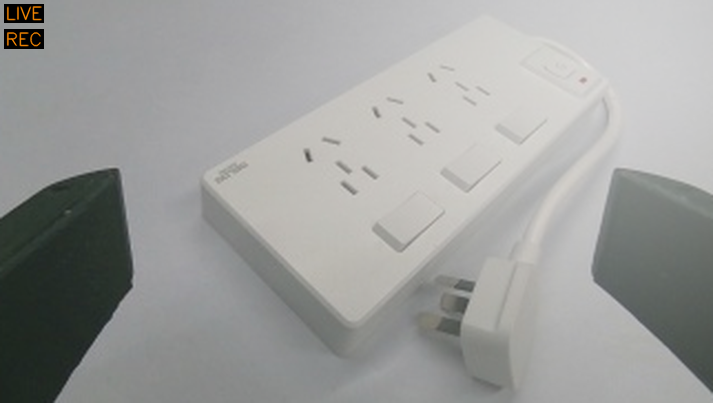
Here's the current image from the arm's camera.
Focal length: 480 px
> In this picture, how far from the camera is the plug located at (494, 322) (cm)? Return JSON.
{"estimate_cm": 15.9}
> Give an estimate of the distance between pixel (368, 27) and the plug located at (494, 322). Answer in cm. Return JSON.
{"estimate_cm": 22.1}
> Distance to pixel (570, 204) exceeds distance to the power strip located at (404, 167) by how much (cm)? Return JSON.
{"estimate_cm": 3.1}
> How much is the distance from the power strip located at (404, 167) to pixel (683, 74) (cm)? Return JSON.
{"estimate_cm": 24.7}
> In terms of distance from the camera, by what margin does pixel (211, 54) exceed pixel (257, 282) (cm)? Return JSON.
{"estimate_cm": 8.3}
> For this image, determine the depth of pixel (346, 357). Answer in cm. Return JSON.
{"estimate_cm": 17.6}
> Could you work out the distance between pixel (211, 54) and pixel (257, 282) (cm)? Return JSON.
{"estimate_cm": 15.1}
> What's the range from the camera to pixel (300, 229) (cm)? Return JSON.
{"estimate_cm": 18.1}
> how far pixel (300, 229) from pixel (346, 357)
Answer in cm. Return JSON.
{"estimate_cm": 4.9}
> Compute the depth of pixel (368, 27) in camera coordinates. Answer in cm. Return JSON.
{"estimate_cm": 31.3}
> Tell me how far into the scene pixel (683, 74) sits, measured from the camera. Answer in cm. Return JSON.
{"estimate_cm": 33.2}
